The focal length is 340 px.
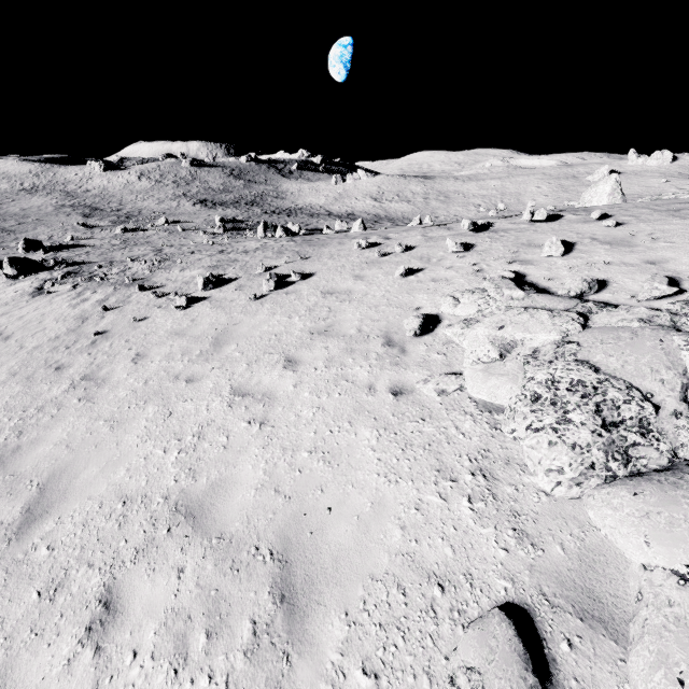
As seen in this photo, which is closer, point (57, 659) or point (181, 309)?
point (57, 659)

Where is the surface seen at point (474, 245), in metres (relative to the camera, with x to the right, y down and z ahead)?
(3.63, -2.76, 9.65)

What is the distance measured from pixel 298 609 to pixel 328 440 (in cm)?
197

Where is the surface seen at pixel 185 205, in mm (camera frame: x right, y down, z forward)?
(-29932, -26279, 64938)

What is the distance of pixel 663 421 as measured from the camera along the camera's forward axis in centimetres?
369

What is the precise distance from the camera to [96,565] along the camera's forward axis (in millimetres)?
4020

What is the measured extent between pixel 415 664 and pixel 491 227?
1118 centimetres

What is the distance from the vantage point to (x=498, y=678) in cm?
248

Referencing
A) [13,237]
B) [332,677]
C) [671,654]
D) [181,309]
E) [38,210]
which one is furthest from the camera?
[38,210]

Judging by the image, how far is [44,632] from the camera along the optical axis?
352cm

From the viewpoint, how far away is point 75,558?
4141 millimetres

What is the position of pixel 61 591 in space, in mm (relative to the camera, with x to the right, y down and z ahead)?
(-3147, 2751, 3836)

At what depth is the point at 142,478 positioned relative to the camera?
500 cm

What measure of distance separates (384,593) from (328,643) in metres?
0.61

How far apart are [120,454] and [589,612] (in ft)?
20.3

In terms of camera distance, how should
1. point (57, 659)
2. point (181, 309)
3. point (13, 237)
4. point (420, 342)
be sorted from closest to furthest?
point (57, 659) < point (420, 342) < point (181, 309) < point (13, 237)

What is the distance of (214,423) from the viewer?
18.5 feet

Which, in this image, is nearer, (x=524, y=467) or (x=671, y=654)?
(x=671, y=654)

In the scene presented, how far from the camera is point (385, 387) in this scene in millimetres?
5422

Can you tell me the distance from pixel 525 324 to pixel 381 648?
173 inches

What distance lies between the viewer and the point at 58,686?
3.13 m

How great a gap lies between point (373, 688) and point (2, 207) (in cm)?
8555

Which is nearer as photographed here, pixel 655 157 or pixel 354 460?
pixel 354 460
